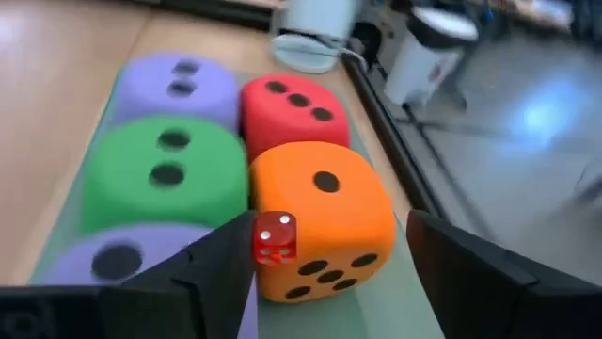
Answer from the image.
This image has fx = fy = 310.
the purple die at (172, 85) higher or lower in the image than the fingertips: Higher
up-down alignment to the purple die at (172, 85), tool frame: Up: 0.039 m
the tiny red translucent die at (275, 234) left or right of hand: Left
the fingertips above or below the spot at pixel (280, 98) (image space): Below
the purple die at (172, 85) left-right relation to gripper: Left
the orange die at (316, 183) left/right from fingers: Left: 0.004 m
